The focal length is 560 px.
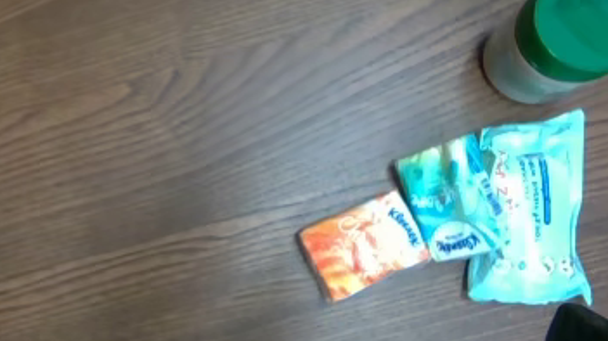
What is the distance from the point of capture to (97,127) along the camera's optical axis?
414mm

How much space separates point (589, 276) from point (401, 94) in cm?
17.9

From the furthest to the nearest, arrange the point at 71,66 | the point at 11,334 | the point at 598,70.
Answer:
the point at 71,66
the point at 11,334
the point at 598,70

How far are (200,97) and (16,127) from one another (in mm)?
147

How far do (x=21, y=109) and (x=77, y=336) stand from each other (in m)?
0.179

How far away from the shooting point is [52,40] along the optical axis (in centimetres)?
42.0

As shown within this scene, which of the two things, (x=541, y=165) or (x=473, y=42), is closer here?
(x=541, y=165)

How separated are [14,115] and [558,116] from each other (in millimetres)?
403

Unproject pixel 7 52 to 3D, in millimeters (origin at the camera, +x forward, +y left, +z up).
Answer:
(416, 237, 94)

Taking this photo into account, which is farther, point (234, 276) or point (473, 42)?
point (473, 42)

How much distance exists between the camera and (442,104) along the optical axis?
17.16 inches

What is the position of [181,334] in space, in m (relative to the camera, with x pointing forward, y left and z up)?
(0.402, 0.089, -0.118)

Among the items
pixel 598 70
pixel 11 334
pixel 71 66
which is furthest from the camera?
pixel 71 66

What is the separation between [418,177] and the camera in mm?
401

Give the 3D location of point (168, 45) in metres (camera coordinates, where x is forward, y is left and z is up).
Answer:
(0.426, 0.106, 0.098)

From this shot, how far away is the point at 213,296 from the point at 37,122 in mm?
191

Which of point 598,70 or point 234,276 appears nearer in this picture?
point 598,70

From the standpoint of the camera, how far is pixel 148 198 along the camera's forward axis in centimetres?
41.1

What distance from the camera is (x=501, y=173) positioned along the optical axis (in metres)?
0.400

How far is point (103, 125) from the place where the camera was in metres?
0.415

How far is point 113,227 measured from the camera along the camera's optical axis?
0.407m

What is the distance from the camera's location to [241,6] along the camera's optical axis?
43.4cm

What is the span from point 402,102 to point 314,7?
0.326 feet
